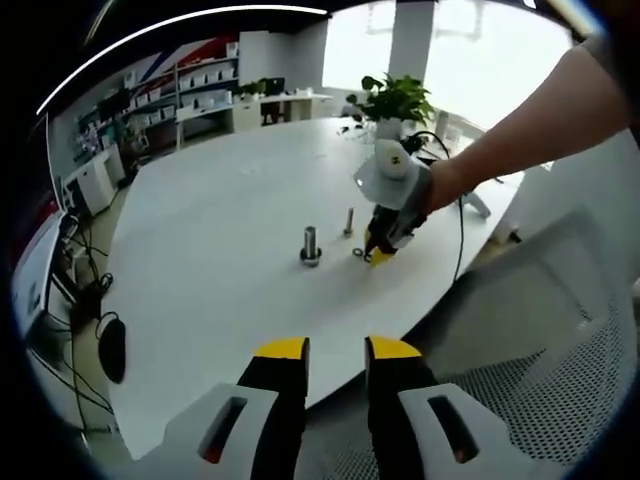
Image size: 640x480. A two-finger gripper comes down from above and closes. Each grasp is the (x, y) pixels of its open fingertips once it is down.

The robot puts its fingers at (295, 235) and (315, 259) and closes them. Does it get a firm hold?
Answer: Yes

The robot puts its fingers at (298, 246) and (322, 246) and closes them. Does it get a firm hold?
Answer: Yes

